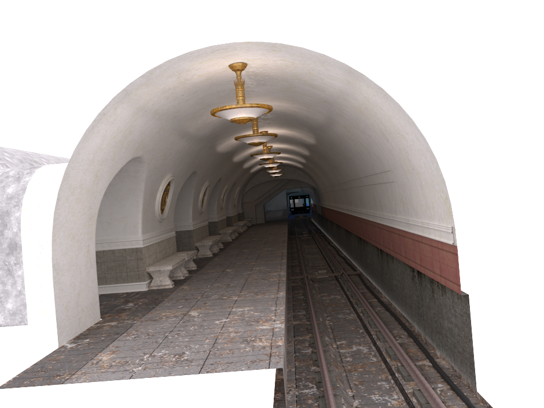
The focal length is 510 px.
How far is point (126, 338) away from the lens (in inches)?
290

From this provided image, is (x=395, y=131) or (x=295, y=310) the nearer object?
(x=395, y=131)

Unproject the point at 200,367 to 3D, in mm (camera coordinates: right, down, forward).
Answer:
(-801, 1836, 5784)

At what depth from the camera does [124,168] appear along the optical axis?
10760 mm

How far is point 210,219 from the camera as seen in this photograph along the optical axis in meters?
23.5

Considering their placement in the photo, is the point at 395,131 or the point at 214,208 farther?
the point at 214,208

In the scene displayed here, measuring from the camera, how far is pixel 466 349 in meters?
7.29

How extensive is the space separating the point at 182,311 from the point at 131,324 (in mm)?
987

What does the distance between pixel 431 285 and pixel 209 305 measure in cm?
392

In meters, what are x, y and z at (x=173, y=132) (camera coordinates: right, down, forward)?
(-2.08, -1.52, 10.89)

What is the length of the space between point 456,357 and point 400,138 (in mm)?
3485

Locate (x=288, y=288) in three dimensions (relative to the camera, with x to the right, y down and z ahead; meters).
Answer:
(0.51, 2.63, 16.01)

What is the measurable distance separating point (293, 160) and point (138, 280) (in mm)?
18457

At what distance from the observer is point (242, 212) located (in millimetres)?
36029

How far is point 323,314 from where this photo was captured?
12.6 metres

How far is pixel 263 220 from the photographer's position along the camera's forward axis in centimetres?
3851

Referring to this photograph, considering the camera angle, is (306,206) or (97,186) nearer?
(97,186)

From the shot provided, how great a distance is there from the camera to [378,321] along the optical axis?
1032 centimetres

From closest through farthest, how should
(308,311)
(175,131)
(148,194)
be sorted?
(175,131) < (148,194) < (308,311)

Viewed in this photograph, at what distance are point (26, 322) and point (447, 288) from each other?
704cm

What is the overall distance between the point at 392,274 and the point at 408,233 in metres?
2.77

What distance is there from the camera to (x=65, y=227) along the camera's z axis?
24.9 ft

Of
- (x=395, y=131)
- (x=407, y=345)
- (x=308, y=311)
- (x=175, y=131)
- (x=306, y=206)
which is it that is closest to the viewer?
(x=395, y=131)
